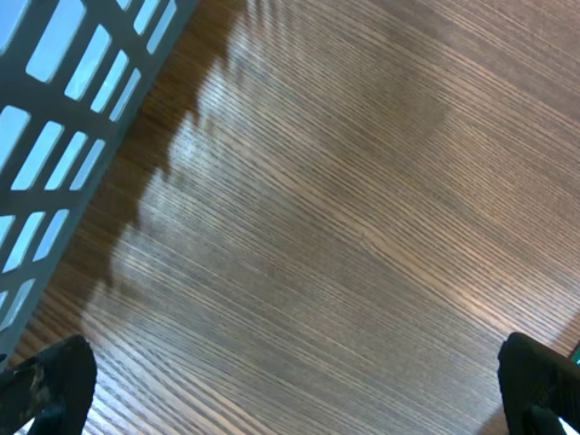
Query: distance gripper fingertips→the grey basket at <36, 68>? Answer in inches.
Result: 5.0 inches.
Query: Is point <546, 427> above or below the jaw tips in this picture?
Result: Below.
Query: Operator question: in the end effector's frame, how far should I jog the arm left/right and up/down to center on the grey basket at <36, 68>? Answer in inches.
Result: Left: 3.5 inches and up: 2.4 inches.
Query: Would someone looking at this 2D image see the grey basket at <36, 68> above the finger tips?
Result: Yes.
